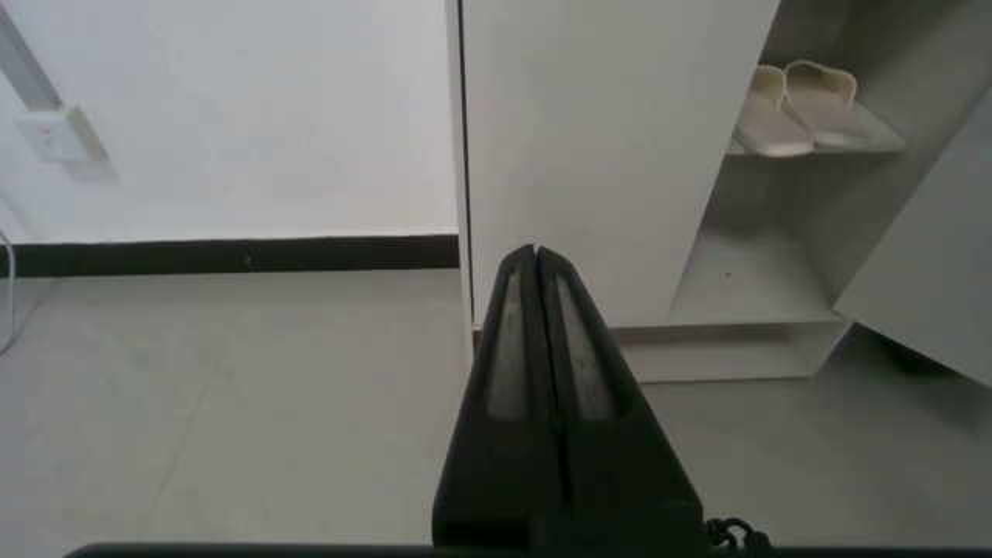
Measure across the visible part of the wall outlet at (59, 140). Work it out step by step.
Physical span ≈ 7.8 cm
Endpoints: (56, 111), (62, 162)
Span in pixels = √((62 - 56)² + (162 - 111)²) = 51 px
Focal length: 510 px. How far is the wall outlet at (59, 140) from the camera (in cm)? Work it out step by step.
Distance = focal length · physical span / span in pixels = 510 · 7.8 / 51 = 78.0 cm
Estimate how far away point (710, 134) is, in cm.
48.4
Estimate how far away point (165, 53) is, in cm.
68.9
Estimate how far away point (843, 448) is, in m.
0.72
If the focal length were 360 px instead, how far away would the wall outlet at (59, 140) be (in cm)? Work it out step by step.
Distance = focal length · physical span / span in pixels = 360 · 7.8 / 51 = 55.1 cm
